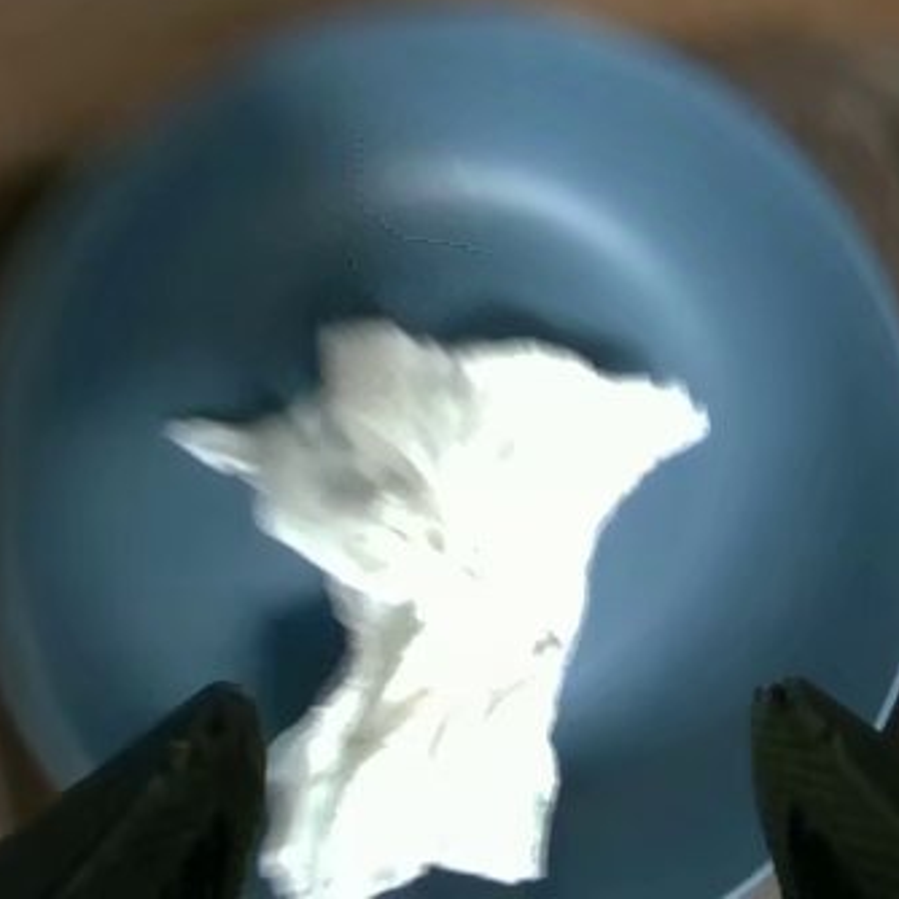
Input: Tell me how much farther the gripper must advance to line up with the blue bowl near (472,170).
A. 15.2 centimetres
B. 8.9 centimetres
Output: A. 15.2 centimetres
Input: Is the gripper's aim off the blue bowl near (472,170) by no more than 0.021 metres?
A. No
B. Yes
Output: A. No
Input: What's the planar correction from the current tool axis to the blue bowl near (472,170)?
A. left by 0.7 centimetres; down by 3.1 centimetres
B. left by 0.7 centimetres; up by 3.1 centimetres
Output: B. left by 0.7 centimetres; up by 3.1 centimetres
